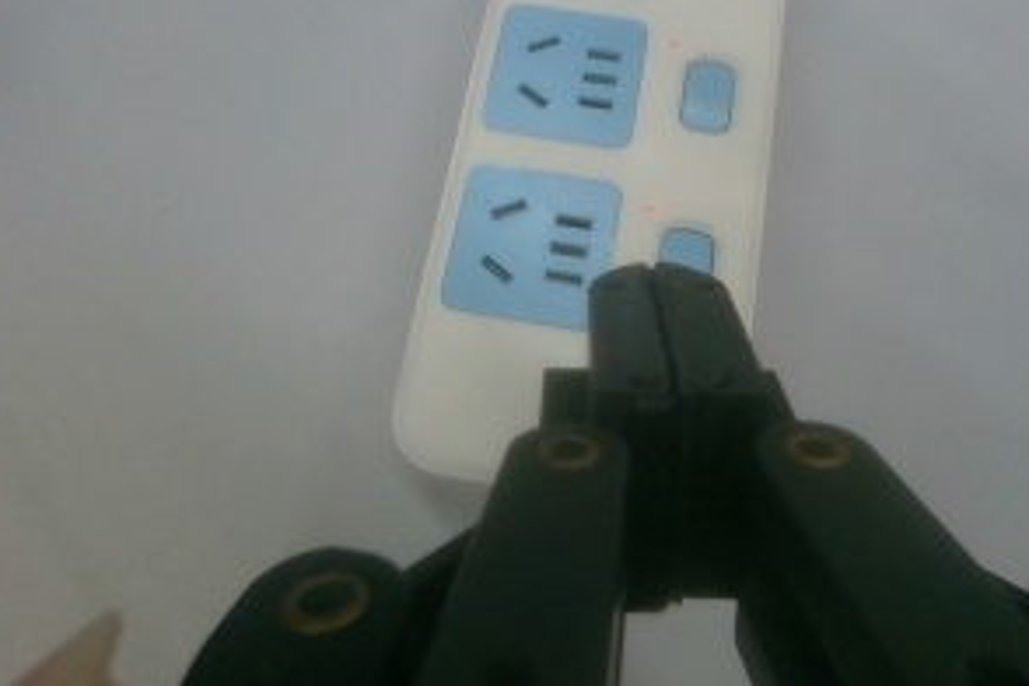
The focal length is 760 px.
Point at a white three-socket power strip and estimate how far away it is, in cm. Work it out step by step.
Position in the image: (589, 120)
Opposite edges: (460, 132), (760, 202)
Apparent size = √((760 - 460)² + (202 - 132)²) = 308 px
Actual size ≈ 7.0 cm
Distance = focal length × actual size / apparent size = 760 × 7.0 / 308 = 17.3 cm
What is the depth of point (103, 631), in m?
0.17
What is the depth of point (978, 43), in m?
0.22
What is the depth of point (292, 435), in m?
0.18
